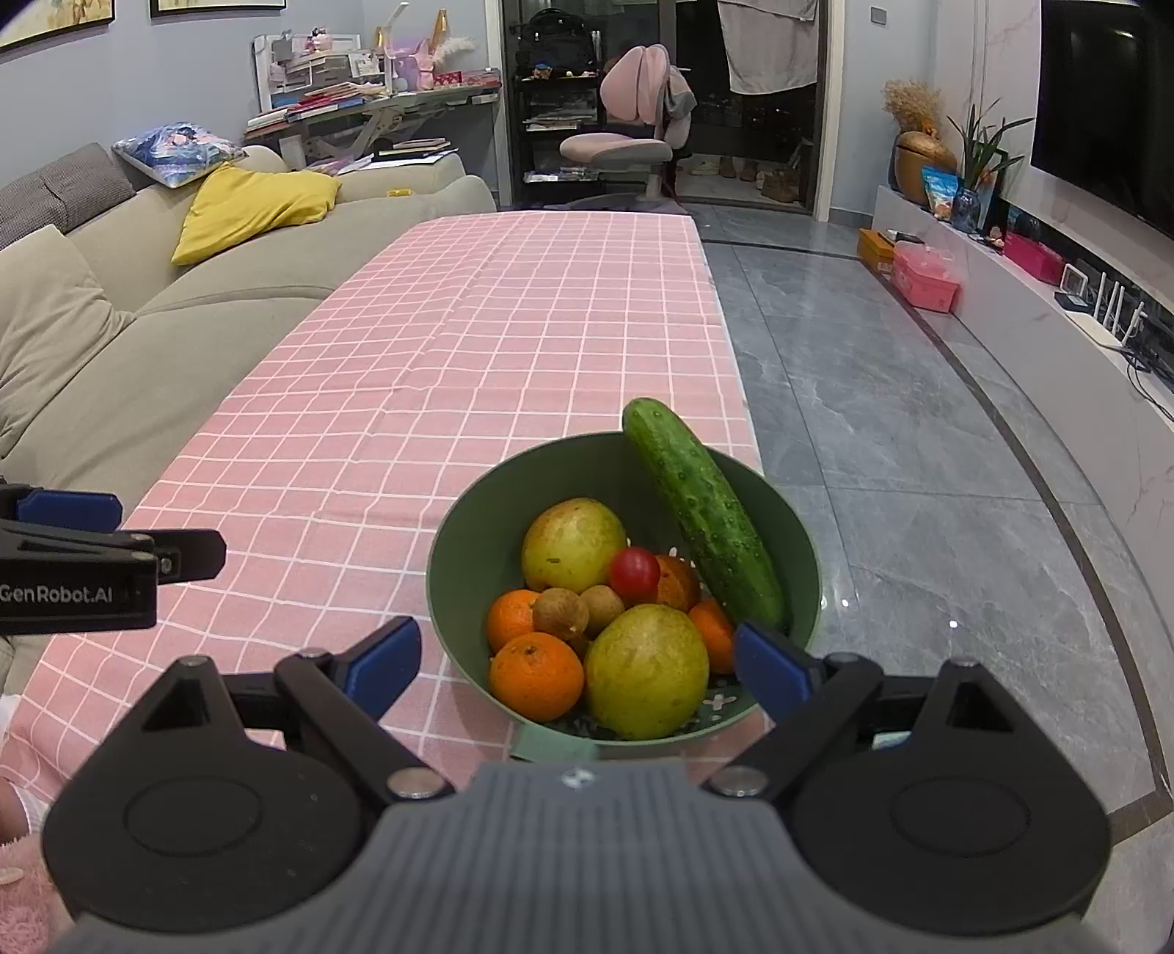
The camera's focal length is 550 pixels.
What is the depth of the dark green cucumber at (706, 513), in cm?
28.4
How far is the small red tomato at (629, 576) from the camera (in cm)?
30.2
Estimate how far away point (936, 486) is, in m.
1.00
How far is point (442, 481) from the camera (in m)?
0.43
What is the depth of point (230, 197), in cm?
113.7
